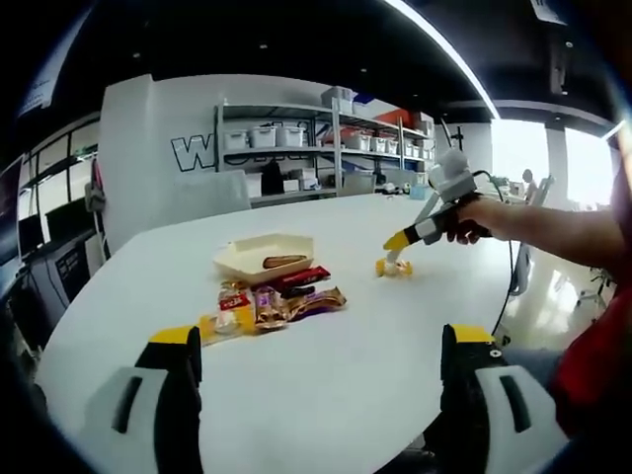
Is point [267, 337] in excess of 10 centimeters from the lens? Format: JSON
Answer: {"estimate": true}
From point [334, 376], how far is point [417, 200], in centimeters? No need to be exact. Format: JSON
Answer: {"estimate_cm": 131}
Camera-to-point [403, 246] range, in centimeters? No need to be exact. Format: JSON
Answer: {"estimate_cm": 32}
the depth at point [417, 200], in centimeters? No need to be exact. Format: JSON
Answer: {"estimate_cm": 126}
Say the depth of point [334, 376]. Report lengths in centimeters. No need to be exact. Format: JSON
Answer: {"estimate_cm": 17}
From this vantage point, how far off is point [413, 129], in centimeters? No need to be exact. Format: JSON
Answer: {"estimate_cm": 390}
